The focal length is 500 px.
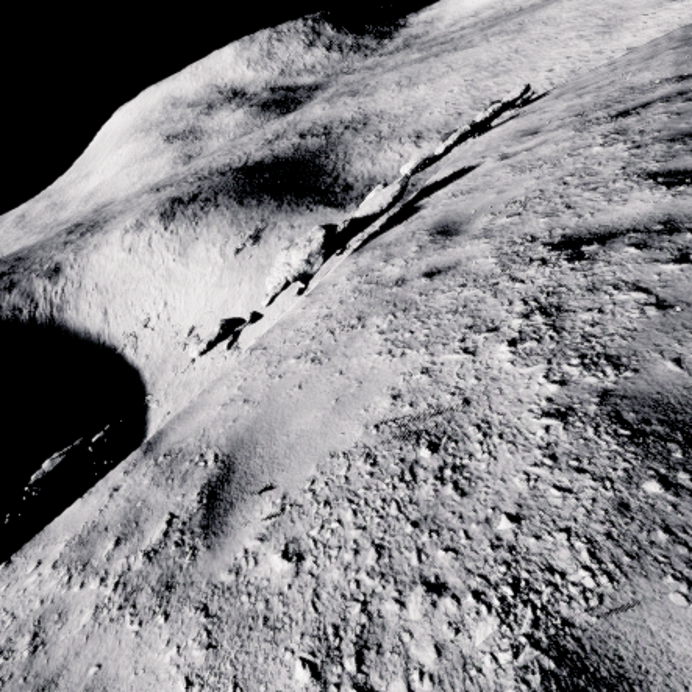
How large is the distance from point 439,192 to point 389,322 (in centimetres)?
464

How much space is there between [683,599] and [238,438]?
9.15ft

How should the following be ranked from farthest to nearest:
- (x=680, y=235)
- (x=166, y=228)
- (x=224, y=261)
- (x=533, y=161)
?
(x=166, y=228) → (x=224, y=261) → (x=533, y=161) → (x=680, y=235)

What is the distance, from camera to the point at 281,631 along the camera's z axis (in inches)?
79.3

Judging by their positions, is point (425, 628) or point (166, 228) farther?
point (166, 228)

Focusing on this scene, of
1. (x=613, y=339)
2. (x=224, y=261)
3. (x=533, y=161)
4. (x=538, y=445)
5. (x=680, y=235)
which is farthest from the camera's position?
(x=224, y=261)

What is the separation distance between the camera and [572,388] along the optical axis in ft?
8.01

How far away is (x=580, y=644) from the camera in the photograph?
151cm

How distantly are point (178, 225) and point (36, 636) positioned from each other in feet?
234

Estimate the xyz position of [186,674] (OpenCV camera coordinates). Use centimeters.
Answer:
(-65, 130, 205)

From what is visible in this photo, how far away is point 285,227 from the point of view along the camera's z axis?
6027 cm

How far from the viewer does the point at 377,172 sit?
67.7 meters

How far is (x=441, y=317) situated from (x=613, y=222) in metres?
1.46

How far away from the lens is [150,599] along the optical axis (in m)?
2.57

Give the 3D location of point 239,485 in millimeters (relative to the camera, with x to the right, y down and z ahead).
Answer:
(-669, 848, 3114)

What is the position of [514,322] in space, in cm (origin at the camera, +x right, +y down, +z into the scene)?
(105, -16, 324)

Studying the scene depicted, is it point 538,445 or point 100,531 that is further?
point 100,531

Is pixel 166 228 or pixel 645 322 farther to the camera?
pixel 166 228

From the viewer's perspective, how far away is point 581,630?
60.8 inches

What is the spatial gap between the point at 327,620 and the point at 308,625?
8 cm

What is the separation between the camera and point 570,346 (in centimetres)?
274

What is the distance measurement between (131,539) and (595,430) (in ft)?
8.96

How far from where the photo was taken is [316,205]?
2470 inches
